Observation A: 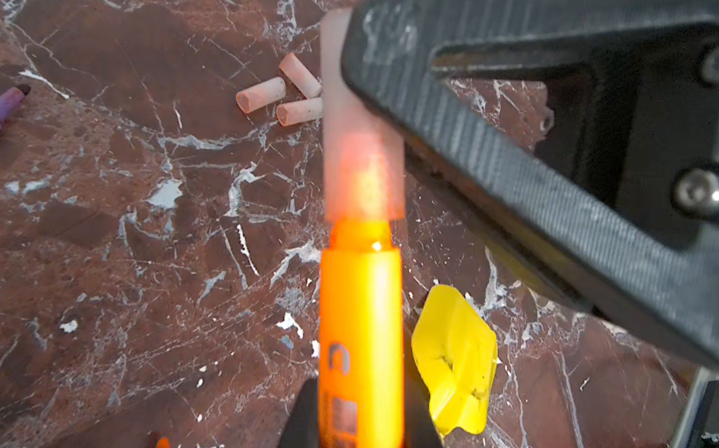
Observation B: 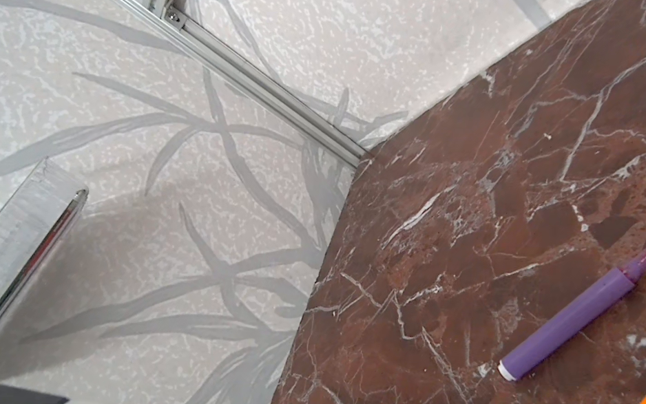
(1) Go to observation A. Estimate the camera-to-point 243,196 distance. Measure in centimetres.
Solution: It's about 27.6cm away.
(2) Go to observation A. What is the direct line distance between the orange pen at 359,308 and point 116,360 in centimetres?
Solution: Straight line: 19.0cm.
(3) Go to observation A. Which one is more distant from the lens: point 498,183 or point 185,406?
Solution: Point 185,406, I'd say.
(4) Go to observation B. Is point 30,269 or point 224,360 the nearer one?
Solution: Point 30,269 sits closer.
